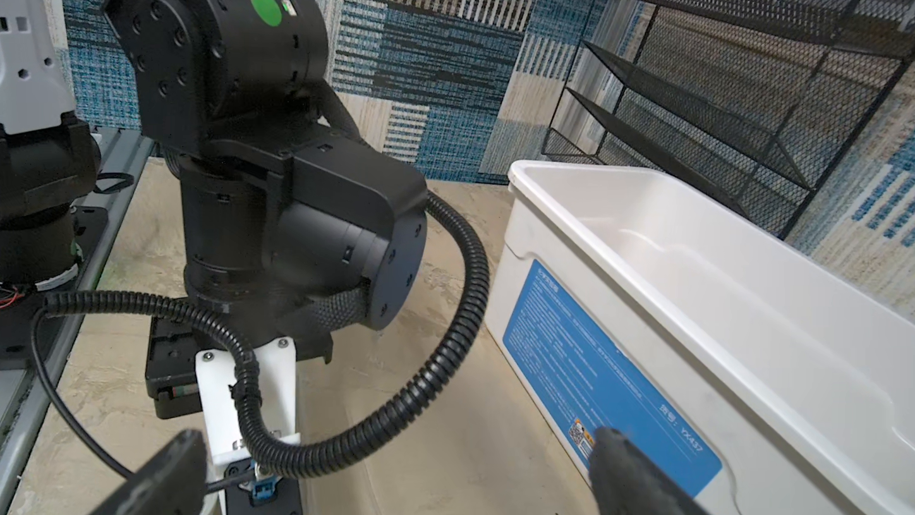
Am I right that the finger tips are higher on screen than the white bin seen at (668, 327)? No.
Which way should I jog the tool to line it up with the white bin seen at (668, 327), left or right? Confirmed: right.
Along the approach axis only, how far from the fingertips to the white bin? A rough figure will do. Approximately 136 mm.
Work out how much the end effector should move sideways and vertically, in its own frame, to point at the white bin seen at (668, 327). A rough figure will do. Move the gripper 163 mm right and 83 mm down.
